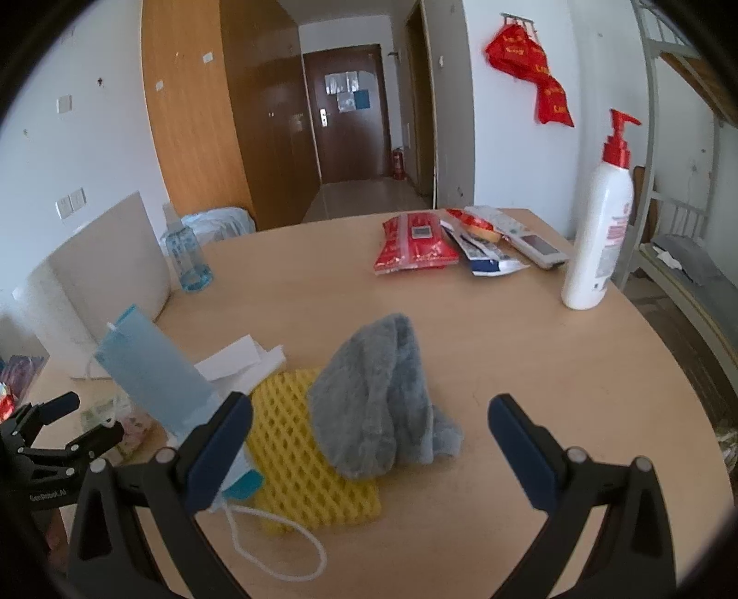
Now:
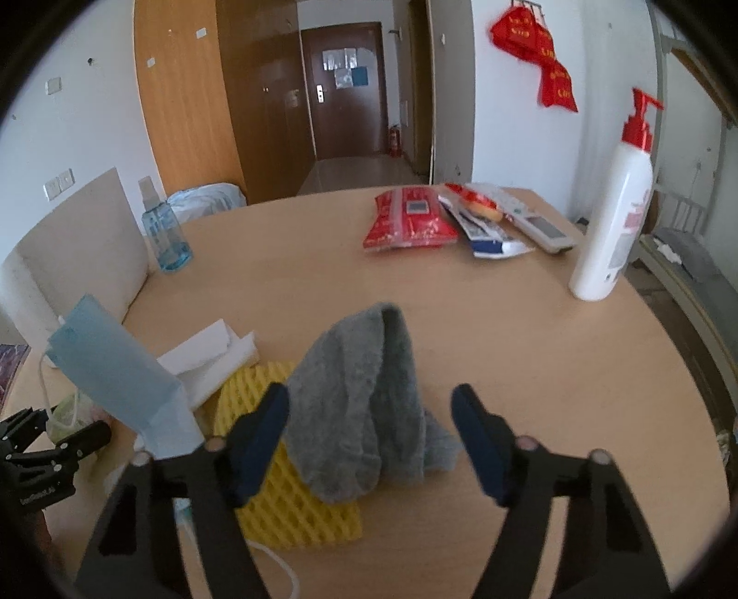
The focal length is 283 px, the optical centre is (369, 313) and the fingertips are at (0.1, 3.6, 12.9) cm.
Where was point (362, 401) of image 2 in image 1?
[380, 391]
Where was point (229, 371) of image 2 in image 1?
[260, 377]
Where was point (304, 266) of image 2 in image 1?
[321, 286]
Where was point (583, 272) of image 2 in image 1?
[572, 283]
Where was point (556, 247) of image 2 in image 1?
[549, 262]
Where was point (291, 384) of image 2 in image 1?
[319, 384]
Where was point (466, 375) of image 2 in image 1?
[468, 374]
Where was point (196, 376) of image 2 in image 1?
[229, 382]
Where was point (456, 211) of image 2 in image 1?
[457, 234]
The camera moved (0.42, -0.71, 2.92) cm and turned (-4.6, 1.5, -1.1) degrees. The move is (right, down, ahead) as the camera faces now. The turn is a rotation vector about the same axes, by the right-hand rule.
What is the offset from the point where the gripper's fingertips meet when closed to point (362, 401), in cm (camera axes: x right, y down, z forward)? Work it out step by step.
Same point in image 1: (380, 391)
Lens distortion: small
Without the rotation = (380, 391) rotated by (4.6, -1.5, 1.1) degrees = (371, 367)
Disparity in y = 367 − 401 = -34 px
Pixels from centre = 367 − 313 = 54 px
Depth = (focal length × move down − pixels from centre × move ahead) / disparity = (283 × (-0.71) − 54 × 2.92) / (-34) = (-200.93 − 157.68) / (-34) = -358.61 / (-34) = 10.5 cm
Right of the camera = (x − centre x) × depth / focal length = (362 − 369) × 10.5 / 283 = -0.3 cm
Down from the camera = (y − centre y) × depth / focal length = (401 − 313) × 10.5 / 283 = 3.3 cm
Offset = (right, down, depth) − fingertips = (-0.3, 3.3, 10.5) − (0.1, 3.6, 12.9) = (-0.4, -0.3, -2.4) cm
Between the fingers? yes
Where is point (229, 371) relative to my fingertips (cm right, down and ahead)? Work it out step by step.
Same point in image 1: (260, 377)
Lens distortion: too large to triangulate
Estimated depth ≈ 15.6 cm
Right of the camera ≈ -8.6 cm
Down from the camera ≈ 3.5 cm
Offset = (right, down, depth) − fingertips = (-8.6, 3.5, 15.6) − (0.1, 3.6, 12.9) = (-8.7, -0.1, 2.7) cm
Between the fingers? no
